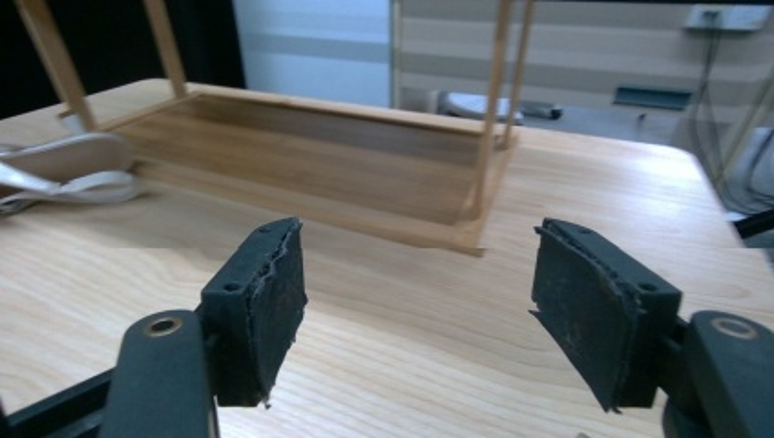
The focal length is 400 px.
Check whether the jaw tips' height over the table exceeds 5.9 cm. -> Yes.
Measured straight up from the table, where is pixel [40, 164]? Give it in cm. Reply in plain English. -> It's 3.2 cm up.
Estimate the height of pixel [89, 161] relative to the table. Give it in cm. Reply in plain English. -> It's 2.5 cm up.
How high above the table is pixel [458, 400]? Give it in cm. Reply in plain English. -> Its height is 0.0 cm.
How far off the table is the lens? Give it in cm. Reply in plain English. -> It's 17.0 cm up.
